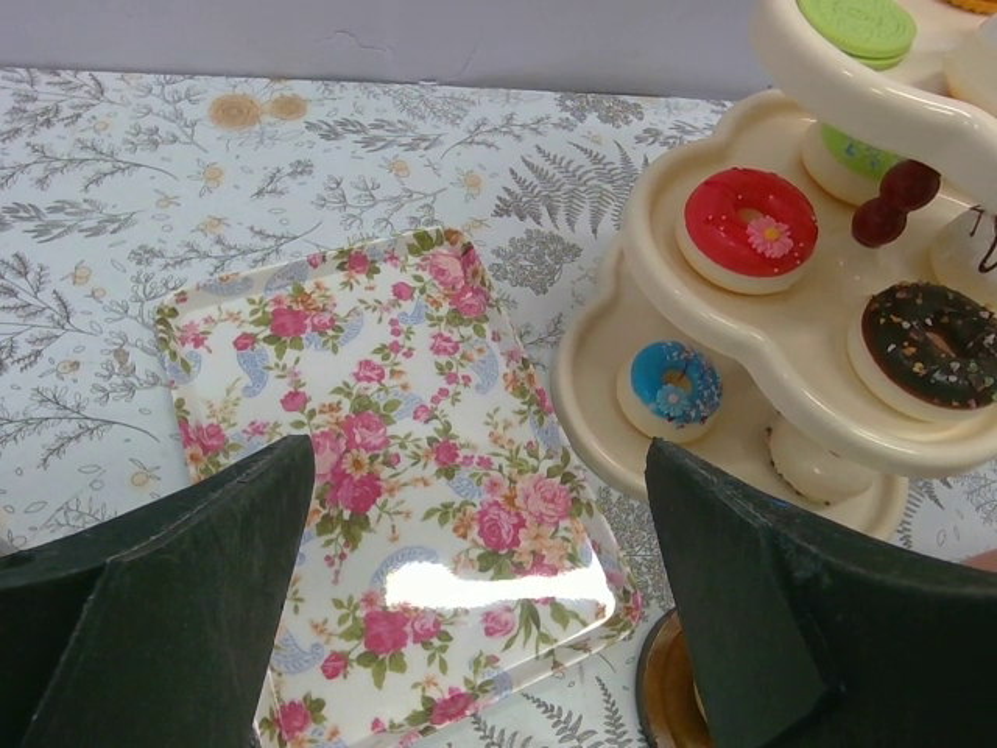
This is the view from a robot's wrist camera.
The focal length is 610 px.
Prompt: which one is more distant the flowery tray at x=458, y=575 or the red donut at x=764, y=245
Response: the flowery tray

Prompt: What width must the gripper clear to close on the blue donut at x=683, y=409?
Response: roughly 6.1 cm

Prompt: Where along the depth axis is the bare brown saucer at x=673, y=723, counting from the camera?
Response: roughly 32.4 cm

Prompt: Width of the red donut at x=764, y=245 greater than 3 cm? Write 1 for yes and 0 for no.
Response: 1

